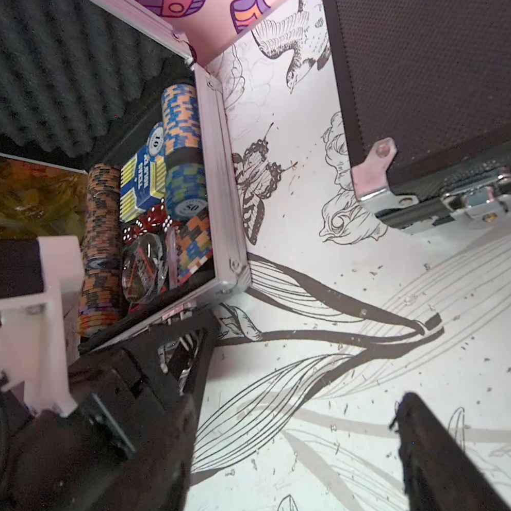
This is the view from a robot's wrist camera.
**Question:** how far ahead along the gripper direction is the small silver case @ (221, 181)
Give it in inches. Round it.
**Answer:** About 8 in along the axis.

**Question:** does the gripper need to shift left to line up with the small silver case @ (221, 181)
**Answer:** yes

